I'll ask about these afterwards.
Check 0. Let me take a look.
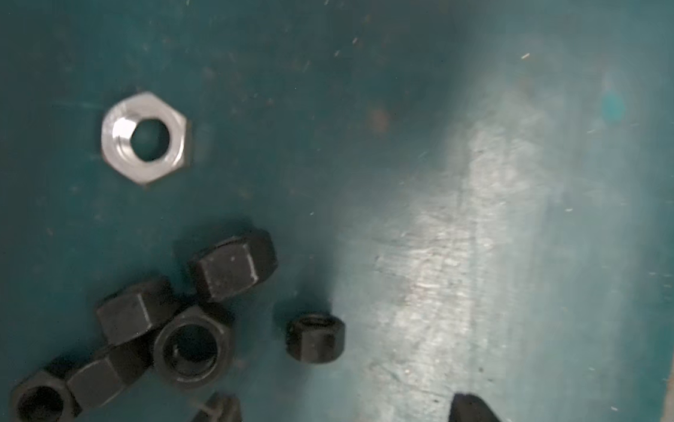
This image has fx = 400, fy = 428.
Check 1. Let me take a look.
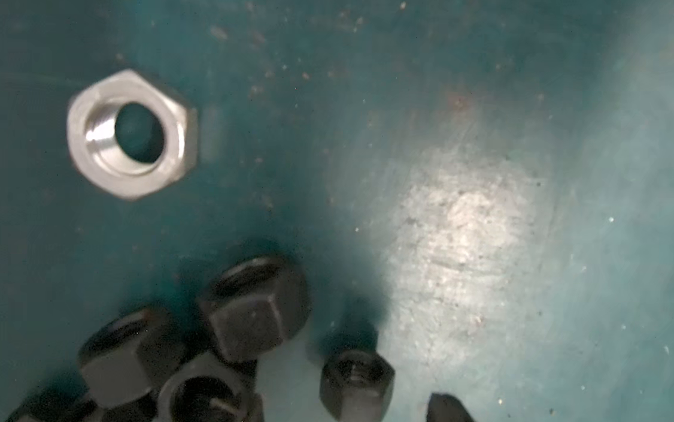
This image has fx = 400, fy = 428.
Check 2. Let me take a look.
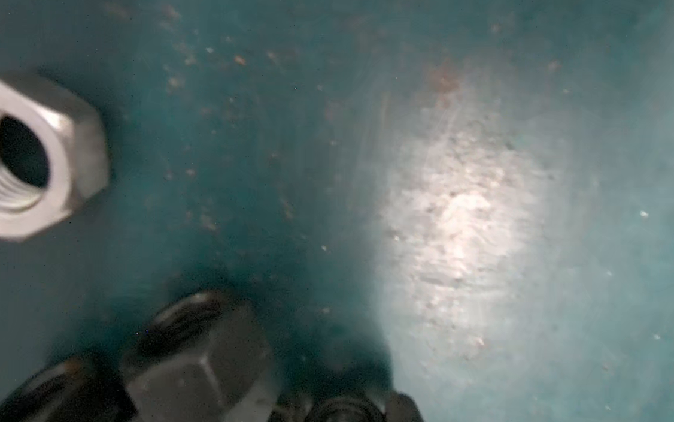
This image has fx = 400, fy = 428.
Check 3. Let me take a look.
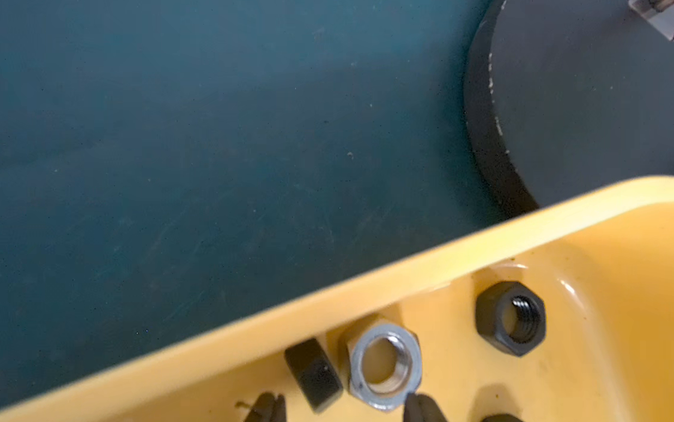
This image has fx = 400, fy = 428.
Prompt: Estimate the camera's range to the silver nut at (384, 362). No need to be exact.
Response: 133 mm

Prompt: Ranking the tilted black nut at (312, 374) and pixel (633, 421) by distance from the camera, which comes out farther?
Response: pixel (633, 421)

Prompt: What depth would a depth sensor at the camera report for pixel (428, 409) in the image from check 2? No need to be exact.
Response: 100 mm

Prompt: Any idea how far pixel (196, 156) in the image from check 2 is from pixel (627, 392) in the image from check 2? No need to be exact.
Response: 119 mm

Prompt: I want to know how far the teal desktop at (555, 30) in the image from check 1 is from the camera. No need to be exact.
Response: 96 mm

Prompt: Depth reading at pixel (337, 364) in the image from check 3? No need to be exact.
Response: 131 mm

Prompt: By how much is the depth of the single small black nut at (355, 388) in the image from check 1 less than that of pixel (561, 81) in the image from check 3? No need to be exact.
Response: 39 mm

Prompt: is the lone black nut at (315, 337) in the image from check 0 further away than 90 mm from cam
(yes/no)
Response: yes

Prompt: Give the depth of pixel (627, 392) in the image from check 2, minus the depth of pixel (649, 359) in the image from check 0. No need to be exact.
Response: -60 mm

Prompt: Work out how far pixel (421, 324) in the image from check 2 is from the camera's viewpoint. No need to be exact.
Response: 92 mm

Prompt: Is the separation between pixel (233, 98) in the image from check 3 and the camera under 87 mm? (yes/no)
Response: no

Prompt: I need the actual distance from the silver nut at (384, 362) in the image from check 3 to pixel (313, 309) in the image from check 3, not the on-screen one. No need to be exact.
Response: 66 mm

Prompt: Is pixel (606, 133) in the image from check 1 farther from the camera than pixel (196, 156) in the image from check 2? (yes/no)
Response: yes

